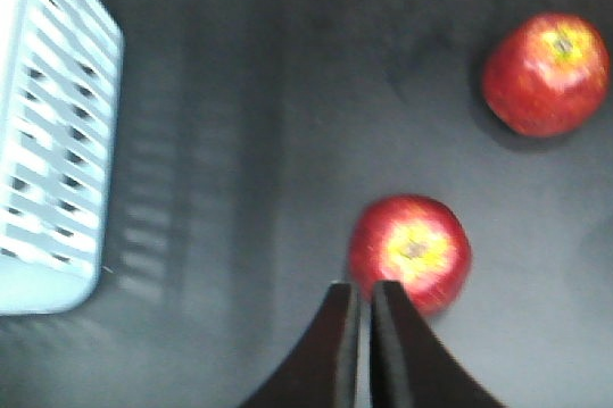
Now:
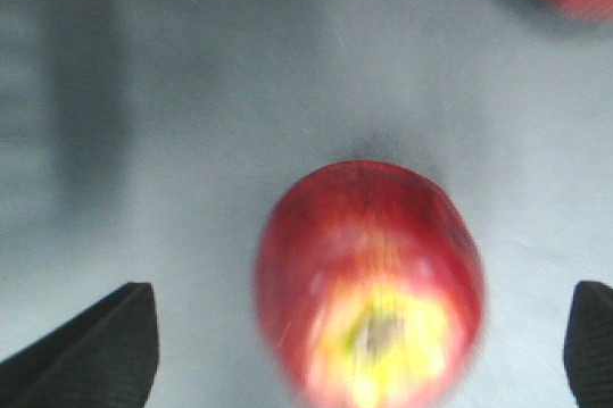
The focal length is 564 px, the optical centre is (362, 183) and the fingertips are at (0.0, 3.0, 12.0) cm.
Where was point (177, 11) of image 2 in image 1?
[314, 132]
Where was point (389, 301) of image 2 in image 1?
[420, 238]
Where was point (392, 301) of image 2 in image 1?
[422, 238]
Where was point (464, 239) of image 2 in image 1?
[459, 225]
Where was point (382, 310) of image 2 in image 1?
[416, 241]
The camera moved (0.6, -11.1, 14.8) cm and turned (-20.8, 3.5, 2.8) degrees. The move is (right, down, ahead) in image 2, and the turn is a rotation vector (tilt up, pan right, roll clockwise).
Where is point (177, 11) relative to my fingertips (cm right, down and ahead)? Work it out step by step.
In image 1: (314, 132)
Lens distortion: small
Without the rotation = (314, 132) rotated by (20.8, -3.5, -2.8) degrees = (263, -89)
Shift in y = -89 - 11 = -100 px
Pixels from centre = -89 - 183 = -272 px
Depth = (focal length × move down - pixels from centre × move ahead) / shift = (564 × (-11.1) - (-272) × 14.8) / (-100) = (-6260.4 - (-4025.6)) / (-100) = -2234.8 / (-100) = 22.3 cm
Right of the camera ≈ -7.2 cm
Down from the camera ≈ -6.7 cm
From the fingertips = (right, down, depth) - fingertips = (-7.2, -6.7, 22.3) - (0.0, 3.0, 12.0) = (-7.2, -9.7, 10.3) cm
Between the fingers? no
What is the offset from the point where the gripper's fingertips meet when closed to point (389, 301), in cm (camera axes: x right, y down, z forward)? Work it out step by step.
In image 1: (420, 238)
Lens distortion: small
Without the rotation = (420, 238) rotated by (20.8, -3.5, -2.8) degrees = (384, 28)
Shift in y = 28 - 301 = -273 px
Pixels from centre = 28 - 183 = -155 px
Depth = (focal length × move down - pixels from centre × move ahead) / shift = (564 × (-11.1) - (-155) × 14.8) / (-273) = (-6260.4 - (-2294)) / (-273) = -3966.4 / (-273) = 14.5 cm
Right of the camera = (x - centre x) × depth / focal length = (389 - 362) × 14.5 / 564 = 0.7 cm
Down from the camera = (y - centre y) × depth / focal length = (301 - 183) × 14.5 / 564 = 3.0 cm
From the fingertips = (right, down, depth) - fingertips = (0.7, 3.0, 14.5) - (0.0, 3.0, 12.0) = (0.7, 0.0, 2.5) cm
Between the fingers? no
